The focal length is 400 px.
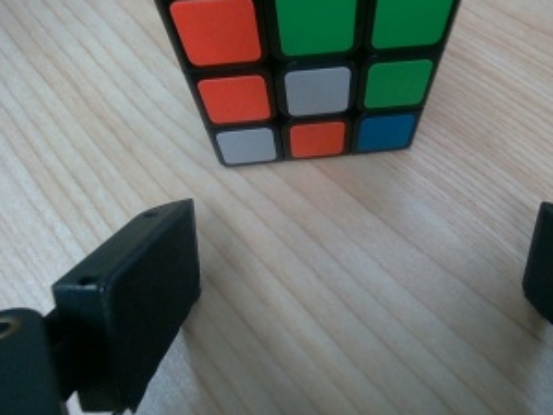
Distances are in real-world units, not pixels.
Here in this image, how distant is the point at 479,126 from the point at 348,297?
0.218 feet

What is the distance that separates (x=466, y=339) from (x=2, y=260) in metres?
0.119

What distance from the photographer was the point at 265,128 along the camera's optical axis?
0.100 m

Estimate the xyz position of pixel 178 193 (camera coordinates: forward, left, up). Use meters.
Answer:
(0.116, 0.027, 0.004)

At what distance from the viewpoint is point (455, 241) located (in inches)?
3.97

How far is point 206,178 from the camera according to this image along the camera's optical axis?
0.117m

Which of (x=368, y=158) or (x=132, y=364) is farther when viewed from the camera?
(x=368, y=158)

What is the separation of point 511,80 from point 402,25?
7.0cm

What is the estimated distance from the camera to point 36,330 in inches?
2.10

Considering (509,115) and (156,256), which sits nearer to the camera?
(156,256)

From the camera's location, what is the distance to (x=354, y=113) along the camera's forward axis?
99mm

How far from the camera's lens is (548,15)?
0.134 metres

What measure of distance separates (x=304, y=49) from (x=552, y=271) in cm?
6.8

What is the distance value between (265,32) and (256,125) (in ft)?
0.090

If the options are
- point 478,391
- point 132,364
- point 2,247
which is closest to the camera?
point 132,364

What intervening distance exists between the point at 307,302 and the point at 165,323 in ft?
0.124

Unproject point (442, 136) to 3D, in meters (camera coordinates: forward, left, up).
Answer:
(0.116, -0.050, 0.021)

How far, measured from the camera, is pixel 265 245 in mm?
106

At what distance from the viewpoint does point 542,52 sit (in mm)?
127

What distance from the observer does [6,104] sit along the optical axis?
5.41 inches

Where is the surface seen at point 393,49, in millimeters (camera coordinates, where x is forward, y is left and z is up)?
(81, -24, 33)

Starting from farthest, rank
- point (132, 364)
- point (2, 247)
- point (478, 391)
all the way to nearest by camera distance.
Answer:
1. point (2, 247)
2. point (478, 391)
3. point (132, 364)
